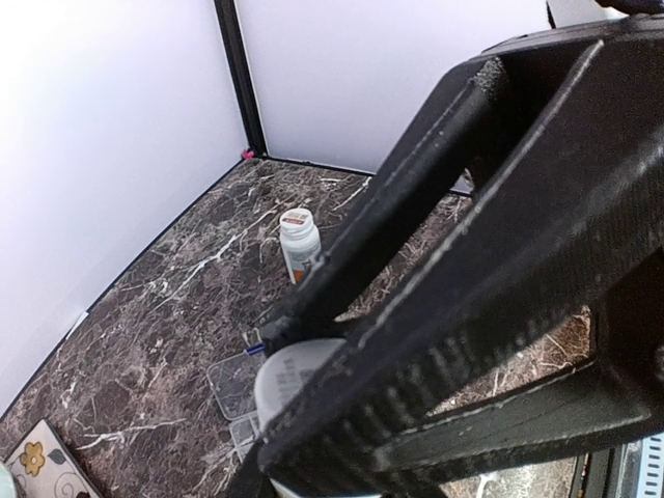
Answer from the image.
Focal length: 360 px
Input: Give the depth of the point at [161, 408] relative to the camera.
Output: Roughly 374 mm.
Input: closest to cam between the point at [176, 159] and the point at [137, 313]?
Output: The point at [137, 313].
Input: Please report the distance between the lens and the point at [445, 180].
Output: Roughly 69 mm.
Input: What's the depth of the point at [113, 257] in this frame?
Output: Roughly 561 mm.
Input: Find the depth of the point at [568, 444].
Output: Roughly 41 mm.
Input: Could you work out the distance between the point at [161, 408] and the point at [176, 159]?
Output: Roughly 466 mm.
